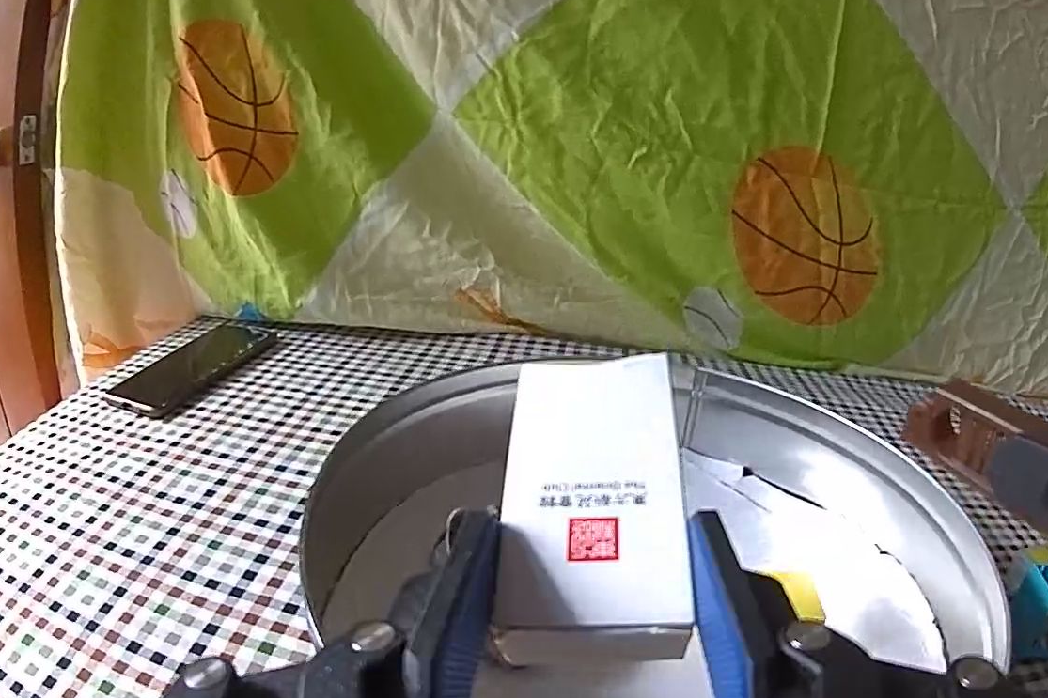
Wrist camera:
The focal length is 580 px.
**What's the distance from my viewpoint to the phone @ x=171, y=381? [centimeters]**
35.0 cm

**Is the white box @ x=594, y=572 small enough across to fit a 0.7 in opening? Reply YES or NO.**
NO

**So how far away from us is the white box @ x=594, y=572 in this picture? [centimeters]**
11.2 cm

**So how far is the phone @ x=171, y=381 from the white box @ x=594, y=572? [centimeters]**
39.8 cm

